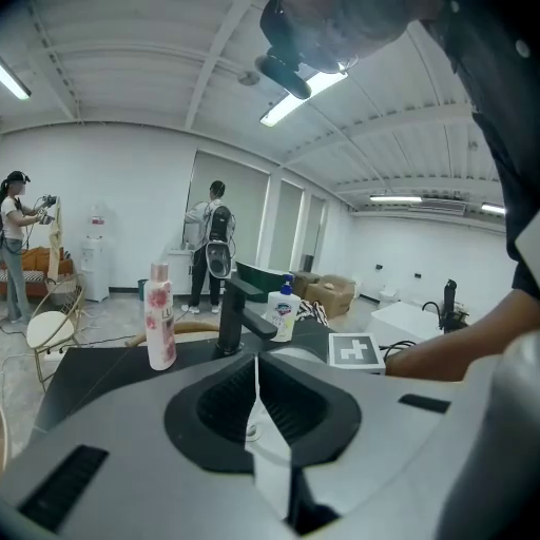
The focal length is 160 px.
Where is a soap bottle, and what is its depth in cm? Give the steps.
Position in the image: (284, 304)
Edge pixels: (268, 305), (296, 310)
Span in the image = sqrt((296 - 268)**2 + (310 - 305)**2) = 28 px
Real span ~ 7.9 cm
Distance from the camera = focal length * real span / span in the image = 160 * 7.9 / 28 = 45.1 cm
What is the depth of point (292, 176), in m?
3.239
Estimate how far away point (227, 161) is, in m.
2.578
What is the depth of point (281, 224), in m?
3.449
